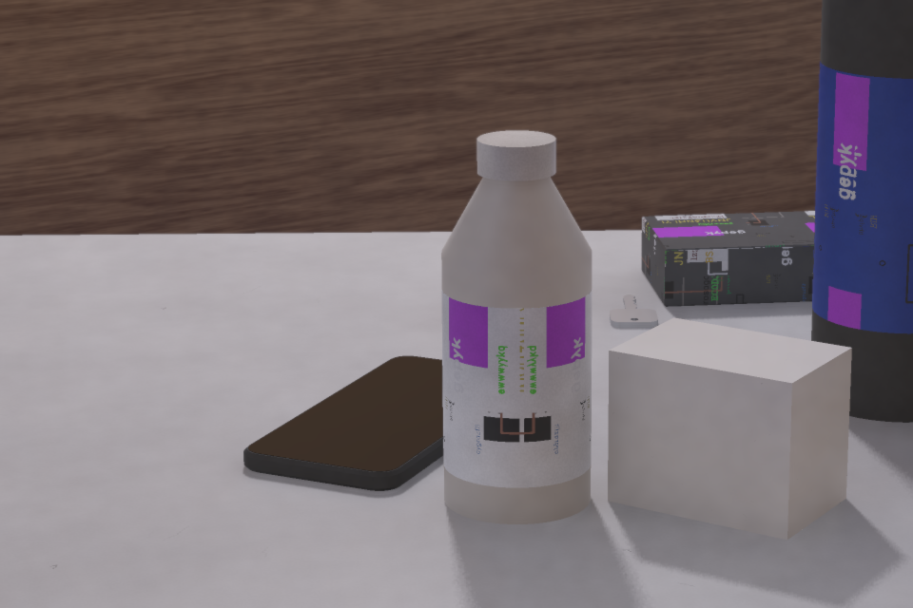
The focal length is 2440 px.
Distance of the block located at (728, 426) from camera < 17 inches? Write 1 for yes and 0 for no.

0

Give me the depth of the phone located at (362, 430). In inches, please.

40.3 inches

is the spot at pixel (574, 204) further away than 85 inches from cam
Write 1 for yes and 0 for no.

1

what depth is the spot at pixel (876, 285) at
In inches, please.

40.9 inches

What's the camera's distance to the spot at pixel (382, 415), in inches?

41.0 inches

How much distance separates the camera from the spot at pixel (454, 7), in inches?

140.3 inches

Is it the spot at pixel (834, 61) or the spot at pixel (814, 123) that's farther from the camera?

the spot at pixel (814, 123)

